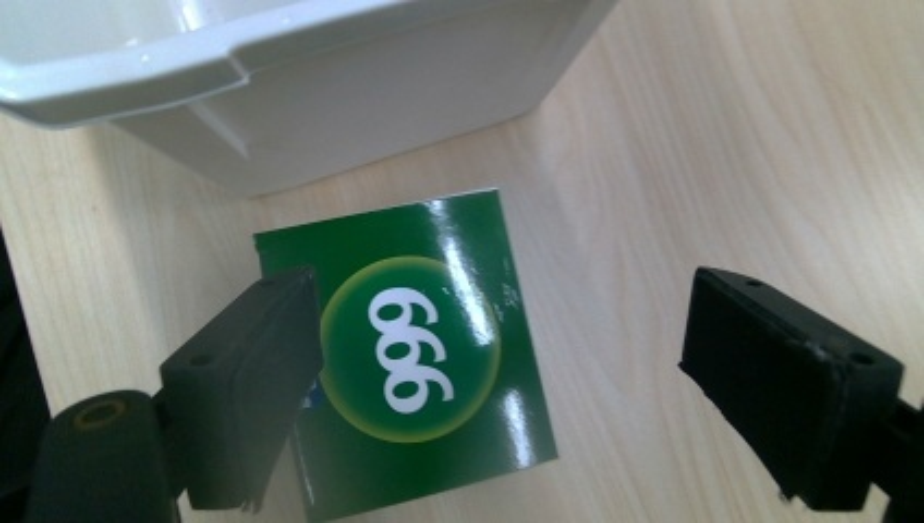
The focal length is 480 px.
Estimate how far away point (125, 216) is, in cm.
20.7
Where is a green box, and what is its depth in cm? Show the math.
Position in the image: (426, 360)
Edge pixels: (379, 212), (433, 490)
Span in the image = √((433 - 379)² + (490 - 212)²) = 283 px
Actual span ≈ 8.4 cm
Distance = focal length · actual span / span in the image = 480 · 8.4 / 283 = 14.2 cm
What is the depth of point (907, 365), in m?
0.241
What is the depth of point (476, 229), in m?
0.147
